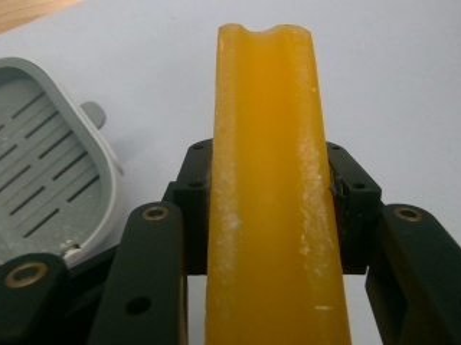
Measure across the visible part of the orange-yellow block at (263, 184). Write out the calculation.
Actual size ≈ 3.1 cm
Edge pixels: (211, 184), (329, 184)
Size in the image = 329 - 211 = 118 px
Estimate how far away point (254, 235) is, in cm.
7.6
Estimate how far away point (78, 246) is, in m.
0.159
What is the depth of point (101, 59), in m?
0.248
